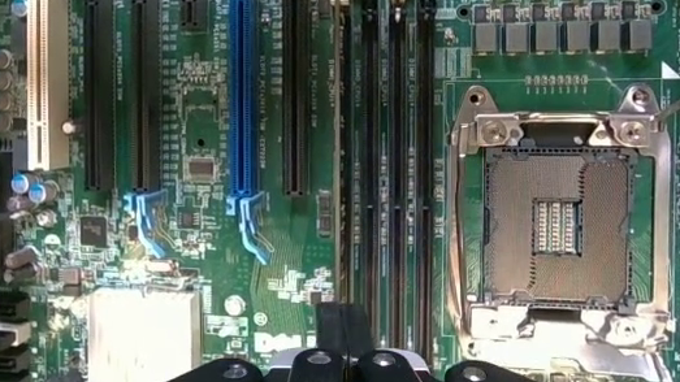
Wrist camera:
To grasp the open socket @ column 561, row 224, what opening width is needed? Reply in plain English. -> The real width of the open socket @ column 561, row 224 is roughly 7.7 cm.
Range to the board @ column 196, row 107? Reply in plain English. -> The board @ column 196, row 107 is at a depth of 20.8 cm.
